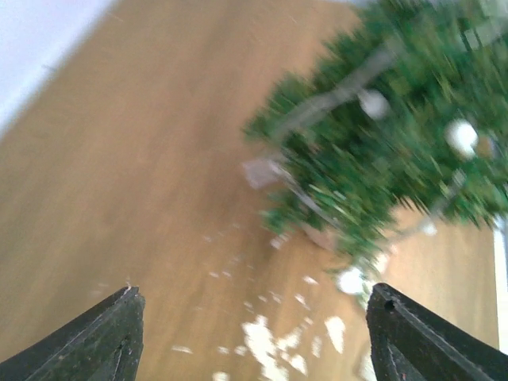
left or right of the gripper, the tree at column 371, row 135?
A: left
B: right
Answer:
B: right
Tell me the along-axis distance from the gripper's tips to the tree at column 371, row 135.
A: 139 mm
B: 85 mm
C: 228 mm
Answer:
A: 139 mm
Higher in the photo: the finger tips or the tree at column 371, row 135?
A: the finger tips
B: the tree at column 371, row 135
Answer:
B: the tree at column 371, row 135
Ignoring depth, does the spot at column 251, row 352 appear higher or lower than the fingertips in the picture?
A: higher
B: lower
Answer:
B: lower
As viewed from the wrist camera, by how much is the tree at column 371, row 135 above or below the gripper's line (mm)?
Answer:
up by 16 mm
